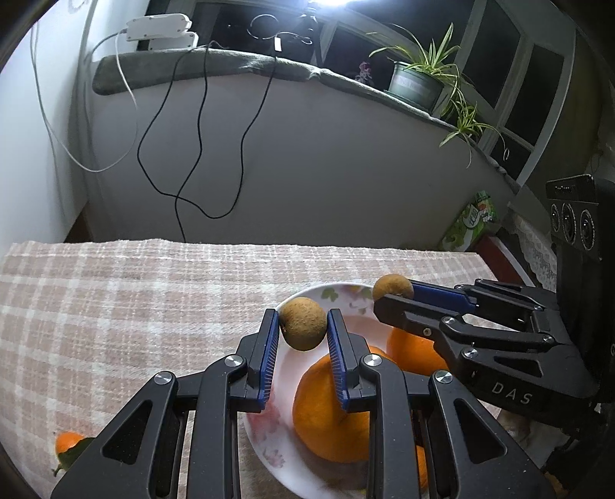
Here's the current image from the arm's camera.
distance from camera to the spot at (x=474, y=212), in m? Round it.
approx. 0.71 meters
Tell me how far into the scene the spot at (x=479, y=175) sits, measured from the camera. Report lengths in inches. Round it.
approx. 25 inches
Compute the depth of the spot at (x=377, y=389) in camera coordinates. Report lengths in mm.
approx. 65 millimeters
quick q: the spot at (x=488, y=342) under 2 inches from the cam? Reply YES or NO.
NO
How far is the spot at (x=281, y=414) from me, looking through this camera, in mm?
approx. 120 millimeters
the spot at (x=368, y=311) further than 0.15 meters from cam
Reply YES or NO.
YES
